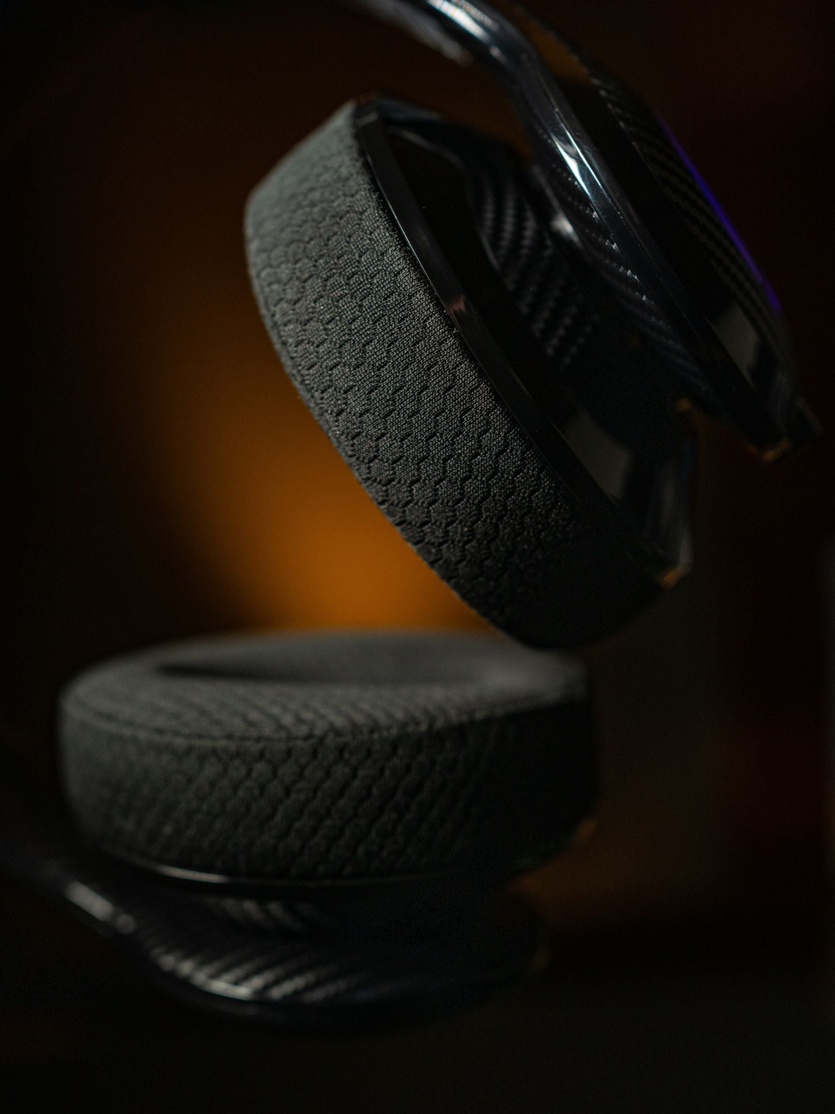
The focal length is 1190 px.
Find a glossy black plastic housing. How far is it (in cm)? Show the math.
Location: (515, 352)
Edge pixels: (368, 101), (686, 566)
Size in pixels = √((686 - 368)² + (566 - 101)²) = 563 px
Real size ≈ 9.5 cm
Distance = focal length × real size / size in pixels = 1190 × 9.5 / 563 = 20.1 cm
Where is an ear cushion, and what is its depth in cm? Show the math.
Location: (420, 403)
Edge pixels: (268, 176), (576, 639)
Size in pixels = √((576 - 268)² + (639 - 176)²) = 556 px
Real size ≈ 9.2 cm
Distance = focal length × real size / size in pixels = 1190 × 9.2 / 556 = 19.7 cm
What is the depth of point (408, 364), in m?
0.191
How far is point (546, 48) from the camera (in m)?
0.204
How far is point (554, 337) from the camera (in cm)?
20.6
